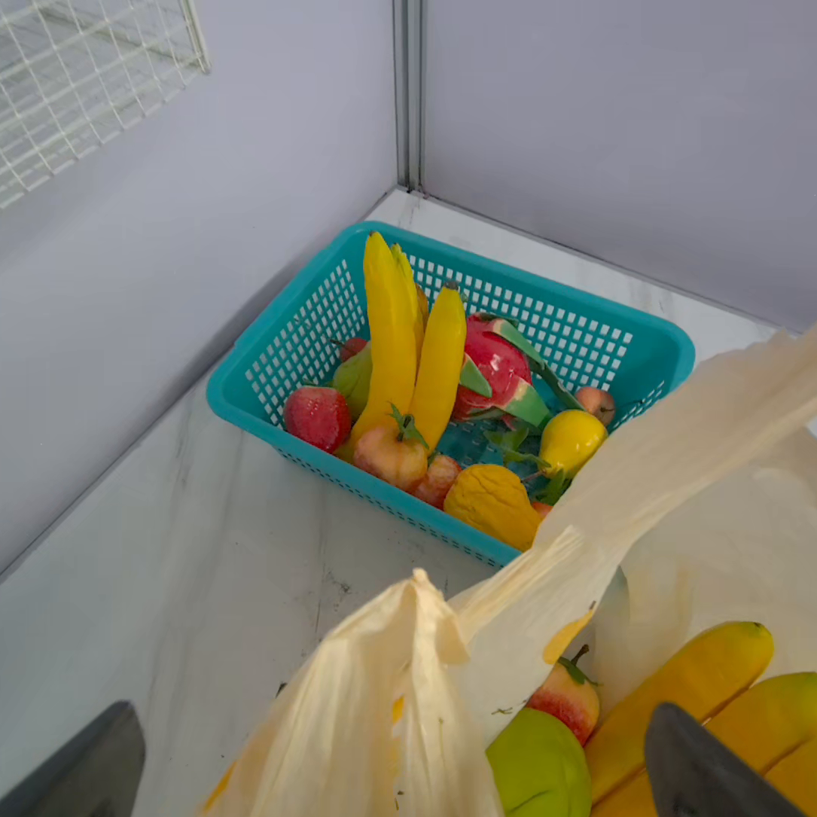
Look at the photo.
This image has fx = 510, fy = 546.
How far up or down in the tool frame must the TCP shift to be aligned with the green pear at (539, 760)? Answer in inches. Down 7.7 in.
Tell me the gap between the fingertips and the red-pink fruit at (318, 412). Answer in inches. About 14.0 in.
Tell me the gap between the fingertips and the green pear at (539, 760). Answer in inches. About 9.7 in.
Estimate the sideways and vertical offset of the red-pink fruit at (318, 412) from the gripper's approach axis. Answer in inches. Left 2.5 in and down 3.3 in.
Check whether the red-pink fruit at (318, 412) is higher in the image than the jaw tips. Yes.
